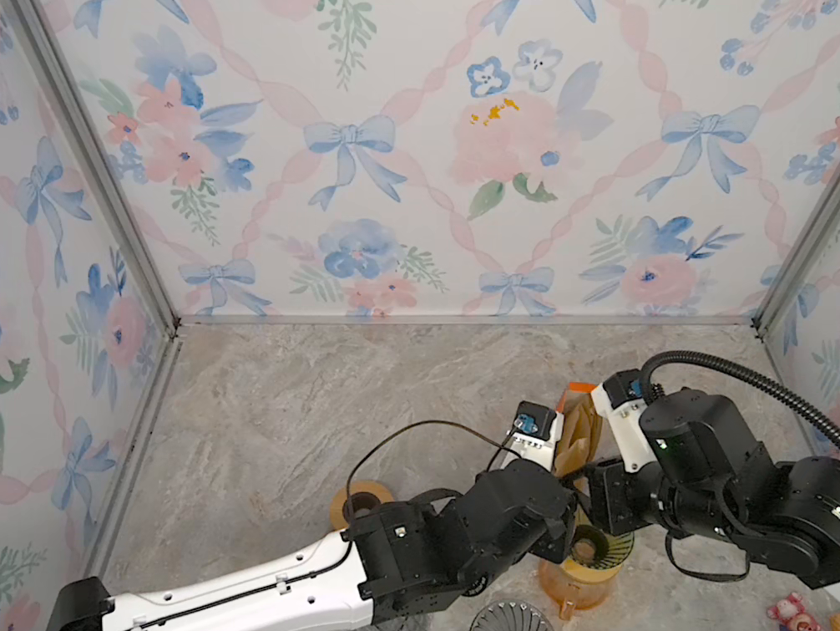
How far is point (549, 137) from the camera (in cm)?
99.7
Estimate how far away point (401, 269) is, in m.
1.205
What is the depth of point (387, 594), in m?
0.454
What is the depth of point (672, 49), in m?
0.902
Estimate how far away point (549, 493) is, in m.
0.492
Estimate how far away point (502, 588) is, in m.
0.903
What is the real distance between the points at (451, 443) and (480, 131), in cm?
50.9
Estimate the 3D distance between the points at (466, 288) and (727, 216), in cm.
48.7
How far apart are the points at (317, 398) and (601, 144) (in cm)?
64.5
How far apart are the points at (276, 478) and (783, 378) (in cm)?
97.8
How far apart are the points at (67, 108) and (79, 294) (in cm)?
27.2
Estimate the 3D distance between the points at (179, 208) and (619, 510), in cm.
90.7
